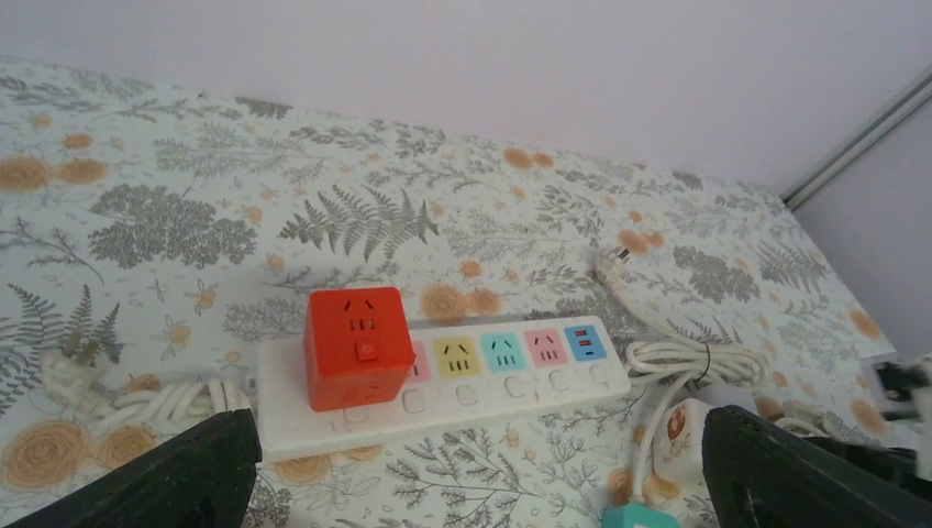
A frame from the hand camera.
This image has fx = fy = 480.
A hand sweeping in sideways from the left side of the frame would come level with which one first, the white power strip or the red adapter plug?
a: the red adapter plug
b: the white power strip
a: the red adapter plug

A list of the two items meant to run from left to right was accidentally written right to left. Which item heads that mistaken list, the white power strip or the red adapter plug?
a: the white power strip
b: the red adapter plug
a: the white power strip

